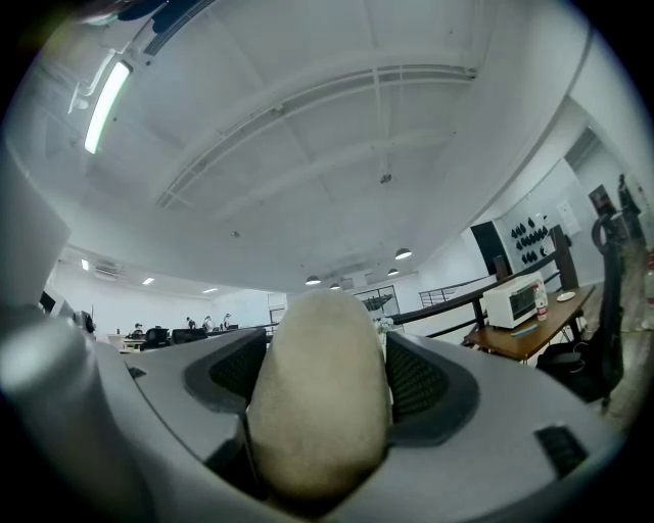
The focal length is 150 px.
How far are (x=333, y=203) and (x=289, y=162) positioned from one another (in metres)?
1.355

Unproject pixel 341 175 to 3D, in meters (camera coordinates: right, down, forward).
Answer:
(0.252, -1.578, 2.678)

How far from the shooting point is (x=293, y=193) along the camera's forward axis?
288.3 cm

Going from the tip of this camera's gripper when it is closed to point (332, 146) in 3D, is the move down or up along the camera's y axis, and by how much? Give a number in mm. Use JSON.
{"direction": "up", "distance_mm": 1840}

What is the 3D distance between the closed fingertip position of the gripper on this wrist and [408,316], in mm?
1211

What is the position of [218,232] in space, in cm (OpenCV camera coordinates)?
(-250.8, -61.8, 306.8)

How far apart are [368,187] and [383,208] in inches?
34.33

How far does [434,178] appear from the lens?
2777 mm

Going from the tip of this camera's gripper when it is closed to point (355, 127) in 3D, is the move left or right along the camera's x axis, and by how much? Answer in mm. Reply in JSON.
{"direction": "right", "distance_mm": 402}

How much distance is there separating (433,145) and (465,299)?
9.074ft

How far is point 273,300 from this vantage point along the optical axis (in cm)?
652.1

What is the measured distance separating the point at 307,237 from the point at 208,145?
10.327 feet

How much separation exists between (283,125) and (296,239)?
294.6 centimetres

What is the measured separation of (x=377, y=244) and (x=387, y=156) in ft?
10.350

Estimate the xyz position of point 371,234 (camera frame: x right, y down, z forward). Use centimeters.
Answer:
(131.3, -76.4, 458.3)

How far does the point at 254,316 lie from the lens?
20.207 ft

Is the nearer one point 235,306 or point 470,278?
point 470,278

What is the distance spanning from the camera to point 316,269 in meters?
6.104

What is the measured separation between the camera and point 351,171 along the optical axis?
2.618 m

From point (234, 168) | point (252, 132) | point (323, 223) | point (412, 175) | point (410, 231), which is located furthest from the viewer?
point (410, 231)

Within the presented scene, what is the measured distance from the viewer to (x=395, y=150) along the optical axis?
2.250m

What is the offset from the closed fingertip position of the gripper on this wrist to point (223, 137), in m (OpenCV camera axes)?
(-1.306, -1.582, 1.303)

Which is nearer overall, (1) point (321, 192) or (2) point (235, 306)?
(1) point (321, 192)

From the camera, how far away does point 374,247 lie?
5.330m

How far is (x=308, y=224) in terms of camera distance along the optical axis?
3.808 meters

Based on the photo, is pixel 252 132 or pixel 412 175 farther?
pixel 412 175

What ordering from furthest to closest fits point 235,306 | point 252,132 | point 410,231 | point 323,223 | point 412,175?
point 235,306
point 410,231
point 323,223
point 412,175
point 252,132
